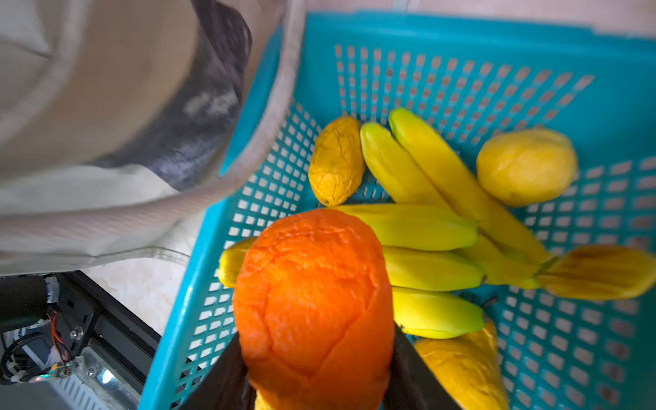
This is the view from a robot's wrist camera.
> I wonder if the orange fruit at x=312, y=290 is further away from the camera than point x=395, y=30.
no
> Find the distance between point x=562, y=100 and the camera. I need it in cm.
Maybe 15.3 centimetres.
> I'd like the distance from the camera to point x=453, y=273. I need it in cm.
It's roughly 16.1 centimetres from the lens.
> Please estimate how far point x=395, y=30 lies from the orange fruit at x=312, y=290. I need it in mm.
Estimated: 168 millimetres.
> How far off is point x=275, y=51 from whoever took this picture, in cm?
18.0 centimetres.
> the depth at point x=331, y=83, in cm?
21.7 centimetres or so.
